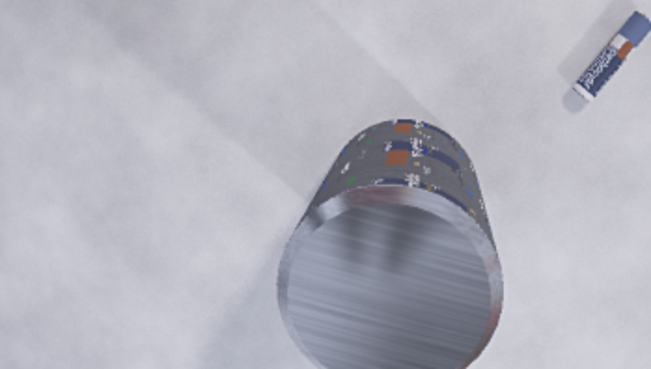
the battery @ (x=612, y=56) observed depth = 11 inches
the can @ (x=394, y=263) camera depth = 8 inches
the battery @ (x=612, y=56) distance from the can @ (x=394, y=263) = 6 inches
